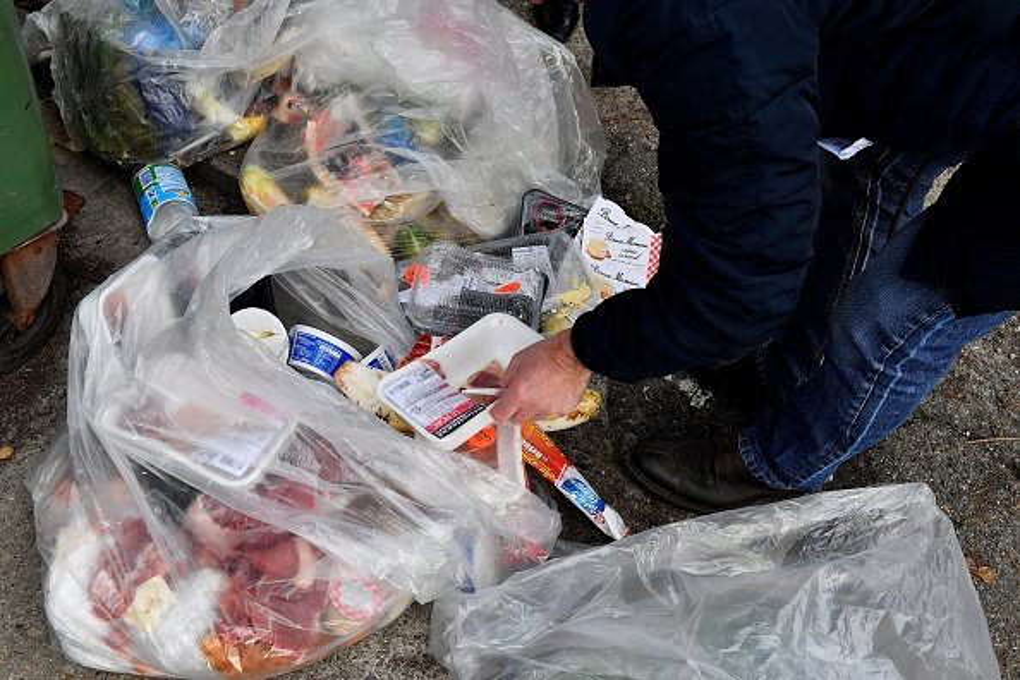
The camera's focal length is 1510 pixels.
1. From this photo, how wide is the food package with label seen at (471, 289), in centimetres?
That'd be about 11.4 centimetres.
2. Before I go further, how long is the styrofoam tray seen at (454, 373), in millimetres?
Approximately 203 millimetres.
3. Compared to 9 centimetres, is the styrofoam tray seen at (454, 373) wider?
Yep.
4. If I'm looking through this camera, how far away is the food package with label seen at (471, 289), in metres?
Roughly 2.281 metres from the viewpoint.
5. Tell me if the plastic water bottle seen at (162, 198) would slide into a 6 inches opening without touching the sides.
Yep.
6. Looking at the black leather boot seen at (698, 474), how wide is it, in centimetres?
About 10.5 centimetres, judging by the image.
